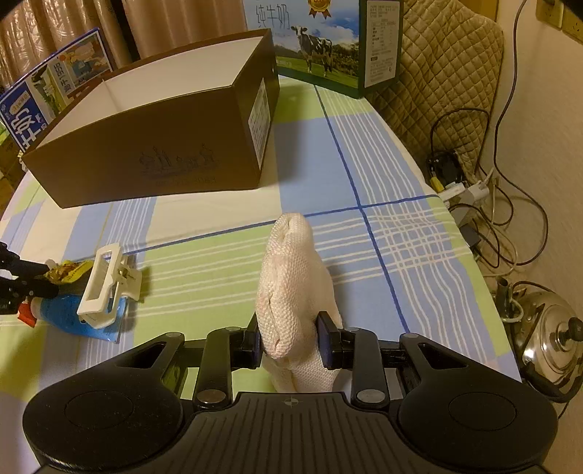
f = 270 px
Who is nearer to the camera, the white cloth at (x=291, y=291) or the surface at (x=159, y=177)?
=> Should be the white cloth at (x=291, y=291).
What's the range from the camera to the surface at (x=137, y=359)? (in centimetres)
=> Estimated at 7.1 cm.
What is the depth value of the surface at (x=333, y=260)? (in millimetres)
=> About 230 mm from the camera.
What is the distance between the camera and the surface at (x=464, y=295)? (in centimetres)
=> The surface at (x=464, y=295) sits about 19.7 cm away.
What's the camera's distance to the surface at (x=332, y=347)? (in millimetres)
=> About 97 mm from the camera.
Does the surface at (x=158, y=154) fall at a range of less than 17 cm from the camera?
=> no
